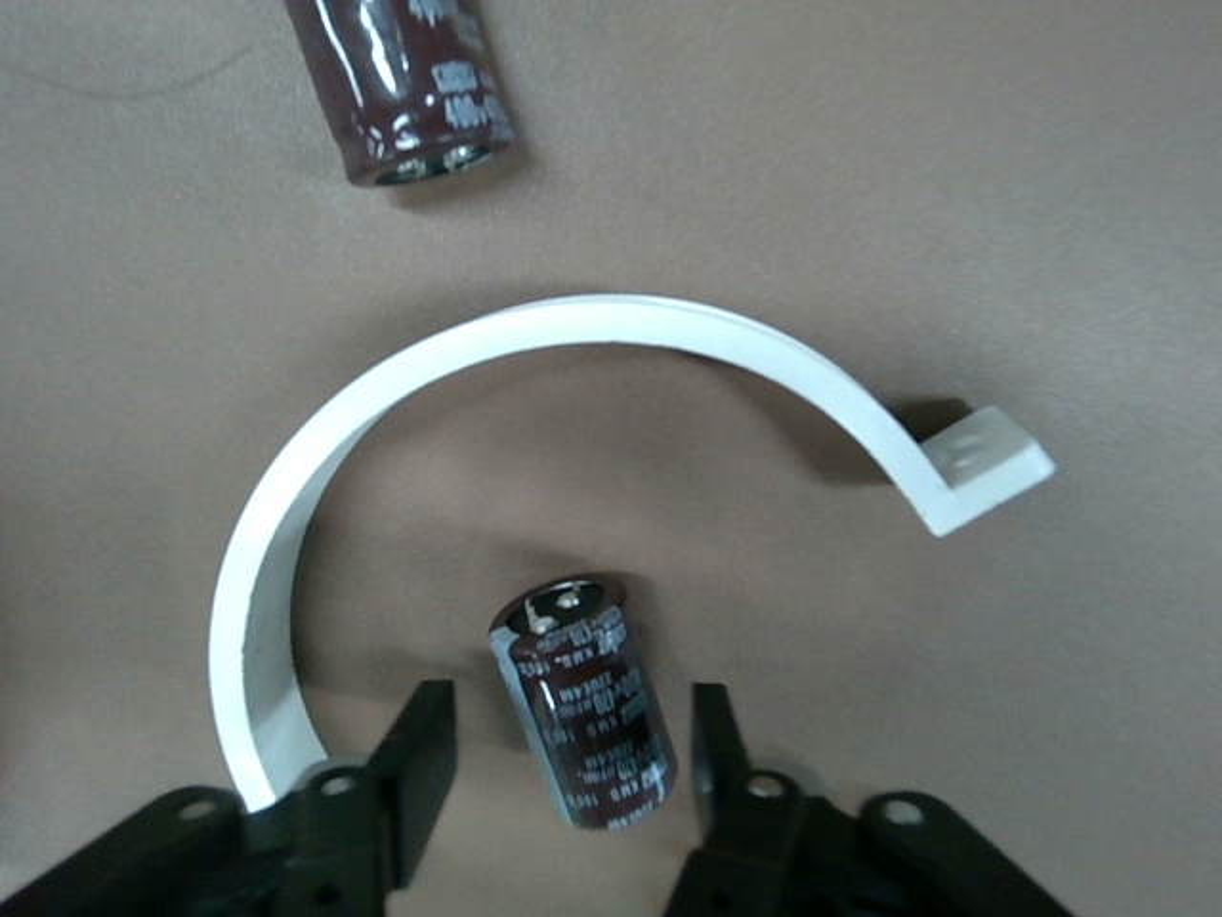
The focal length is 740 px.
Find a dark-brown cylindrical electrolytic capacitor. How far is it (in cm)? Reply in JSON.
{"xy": [405, 86], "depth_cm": 11.6}
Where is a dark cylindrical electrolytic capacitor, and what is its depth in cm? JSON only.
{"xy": [562, 640], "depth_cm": 14.6}
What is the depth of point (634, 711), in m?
0.15
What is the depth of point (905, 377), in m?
0.16
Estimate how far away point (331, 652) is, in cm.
17.2
